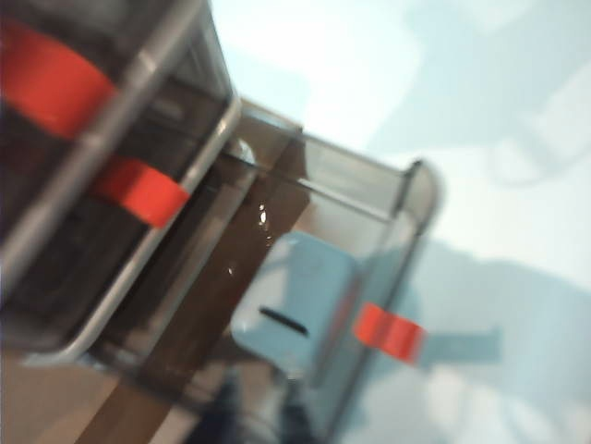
(1) Depth reading at the surface at 370,341?
Solution: Approximately 0.165 metres
(2) what's the real distance the surface at 440,130 to the surface at 37,257
Solution: Approximately 0.288 metres
(3) From the camera's point of view, how much farther is the surface at 338,111 than the surface at 37,257?
Solution: Approximately 0.215 metres
(4) Estimate how far from the lens the surface at 526,387 is.
Solution: Approximately 0.261 metres
